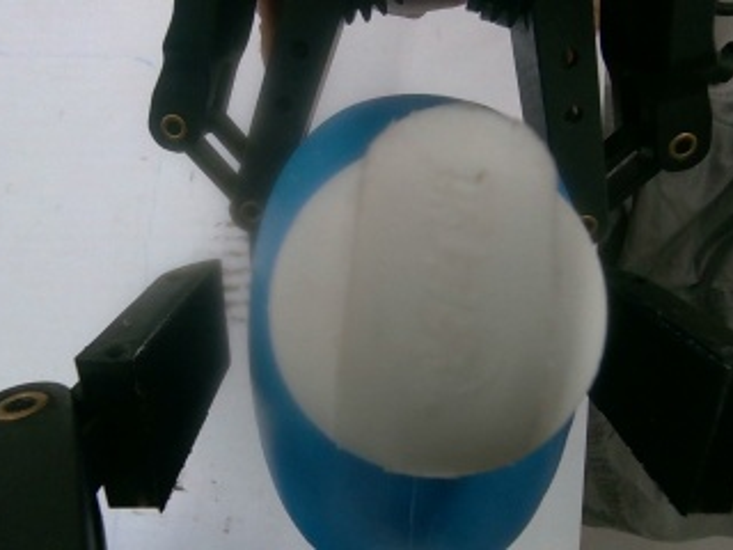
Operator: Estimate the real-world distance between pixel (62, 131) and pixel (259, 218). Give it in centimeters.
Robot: 35.0
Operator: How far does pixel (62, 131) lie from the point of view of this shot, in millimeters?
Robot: 354
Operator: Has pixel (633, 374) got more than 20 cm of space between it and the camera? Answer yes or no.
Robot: no
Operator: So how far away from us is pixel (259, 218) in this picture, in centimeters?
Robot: 8.6
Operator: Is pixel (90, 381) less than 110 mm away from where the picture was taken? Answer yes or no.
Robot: yes
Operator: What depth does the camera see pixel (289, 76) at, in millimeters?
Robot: 75
